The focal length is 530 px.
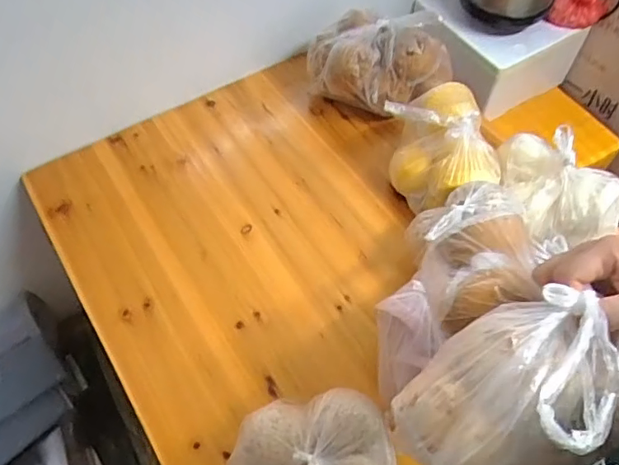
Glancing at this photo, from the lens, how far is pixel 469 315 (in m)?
0.435

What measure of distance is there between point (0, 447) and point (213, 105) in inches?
30.89

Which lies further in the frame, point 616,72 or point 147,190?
point 616,72

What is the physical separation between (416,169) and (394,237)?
0.111 m

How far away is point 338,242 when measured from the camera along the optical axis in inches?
33.36

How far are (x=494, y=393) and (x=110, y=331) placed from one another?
570mm

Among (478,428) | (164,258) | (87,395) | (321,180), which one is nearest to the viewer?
(478,428)

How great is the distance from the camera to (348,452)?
22.76 inches

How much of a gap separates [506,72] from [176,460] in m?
0.875

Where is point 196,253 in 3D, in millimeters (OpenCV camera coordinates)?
(-177, 33, 829)

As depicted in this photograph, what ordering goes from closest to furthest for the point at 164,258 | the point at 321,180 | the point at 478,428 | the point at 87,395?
the point at 478,428 → the point at 164,258 → the point at 321,180 → the point at 87,395

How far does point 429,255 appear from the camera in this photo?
0.489 metres

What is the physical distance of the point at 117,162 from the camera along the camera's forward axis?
92.3 cm

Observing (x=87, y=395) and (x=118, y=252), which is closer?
(x=118, y=252)

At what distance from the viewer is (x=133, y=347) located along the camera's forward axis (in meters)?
0.742

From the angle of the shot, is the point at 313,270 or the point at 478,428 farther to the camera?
the point at 313,270

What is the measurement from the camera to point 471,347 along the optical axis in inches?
14.86

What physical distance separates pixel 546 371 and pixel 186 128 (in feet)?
2.562

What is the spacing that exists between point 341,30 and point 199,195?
36.6 centimetres

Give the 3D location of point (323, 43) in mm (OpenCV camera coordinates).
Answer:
(24, -322, 905)

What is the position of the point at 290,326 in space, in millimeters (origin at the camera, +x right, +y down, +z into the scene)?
(-27, 135, 759)

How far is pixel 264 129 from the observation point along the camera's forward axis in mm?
976

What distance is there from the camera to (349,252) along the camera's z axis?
0.832 meters
